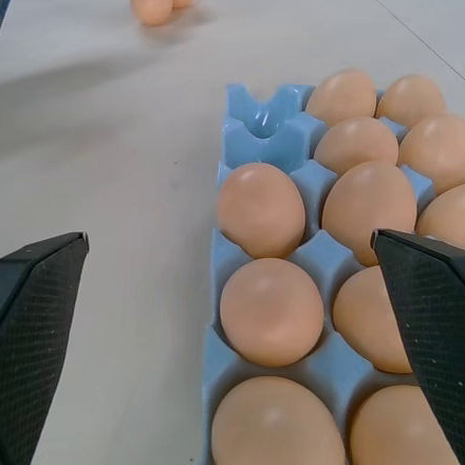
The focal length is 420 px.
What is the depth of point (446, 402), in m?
0.07
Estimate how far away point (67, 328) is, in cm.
8.8
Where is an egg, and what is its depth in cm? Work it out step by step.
Pixel: (271, 422)
Opposite edges: (212, 420), (334, 420)
Size in pixels = 334 - 212 = 122 px
Real size ≈ 3.8 cm
Distance = focal length * real size / size in pixels = 420 * 3.8 / 122 = 13.1 cm
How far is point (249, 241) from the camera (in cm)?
18.0
